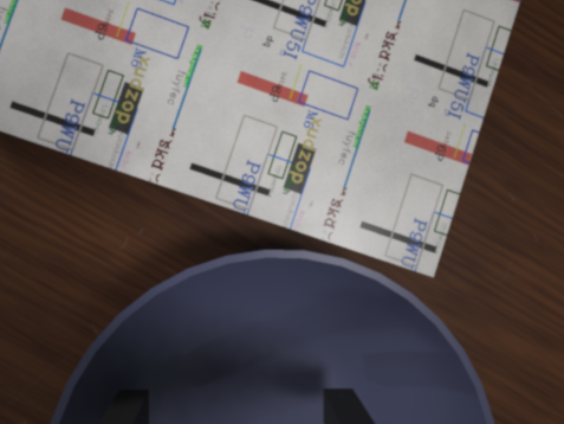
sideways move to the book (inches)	right by 0.3
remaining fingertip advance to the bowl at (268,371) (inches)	0.6
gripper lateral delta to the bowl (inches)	right by 0.6
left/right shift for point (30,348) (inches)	left by 3.7
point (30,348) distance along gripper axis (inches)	0.6
